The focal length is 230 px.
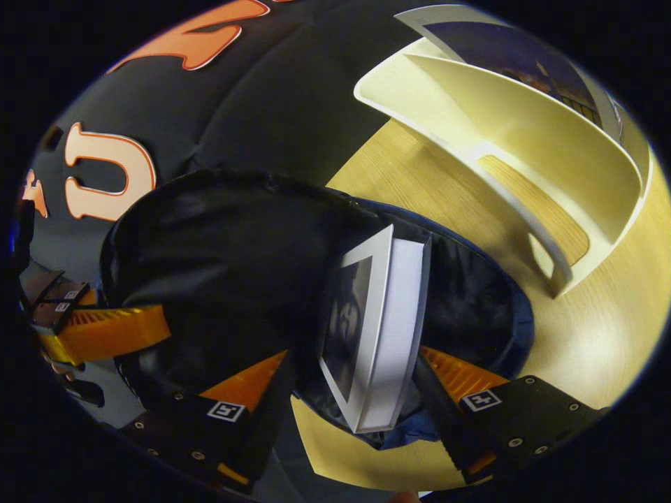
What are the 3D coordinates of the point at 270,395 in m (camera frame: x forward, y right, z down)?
(0.084, -0.032, 0.078)

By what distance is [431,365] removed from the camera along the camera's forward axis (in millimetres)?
104

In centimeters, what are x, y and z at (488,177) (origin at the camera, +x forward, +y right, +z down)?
(8.4, 7.3, -4.1)

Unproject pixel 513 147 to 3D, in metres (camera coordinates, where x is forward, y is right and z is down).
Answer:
(0.175, 0.210, -0.144)

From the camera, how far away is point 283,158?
15.68 inches

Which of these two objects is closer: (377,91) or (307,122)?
(377,91)

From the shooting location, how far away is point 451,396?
7.0 cm

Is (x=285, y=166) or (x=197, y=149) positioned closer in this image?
(x=197, y=149)

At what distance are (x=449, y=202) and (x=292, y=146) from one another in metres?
0.302

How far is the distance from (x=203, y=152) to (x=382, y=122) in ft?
1.170

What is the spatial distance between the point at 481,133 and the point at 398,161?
162 mm

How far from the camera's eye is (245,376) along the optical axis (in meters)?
0.099

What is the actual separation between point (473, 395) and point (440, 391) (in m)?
0.018

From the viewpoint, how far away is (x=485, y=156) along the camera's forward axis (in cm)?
21.3

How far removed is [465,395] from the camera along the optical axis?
0.068 meters

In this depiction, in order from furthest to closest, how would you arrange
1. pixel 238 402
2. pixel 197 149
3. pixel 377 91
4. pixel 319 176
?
pixel 319 176 → pixel 197 149 → pixel 377 91 → pixel 238 402

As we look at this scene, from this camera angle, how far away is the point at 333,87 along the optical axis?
0.290 m

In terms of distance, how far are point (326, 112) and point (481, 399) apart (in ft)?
1.501

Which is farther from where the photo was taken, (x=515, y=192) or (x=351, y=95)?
(x=351, y=95)

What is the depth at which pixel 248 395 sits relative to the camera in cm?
7.8

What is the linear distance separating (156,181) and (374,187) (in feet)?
1.381

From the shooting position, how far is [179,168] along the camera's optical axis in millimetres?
318

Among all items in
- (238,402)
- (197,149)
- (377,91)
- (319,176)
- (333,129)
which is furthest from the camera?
(319,176)
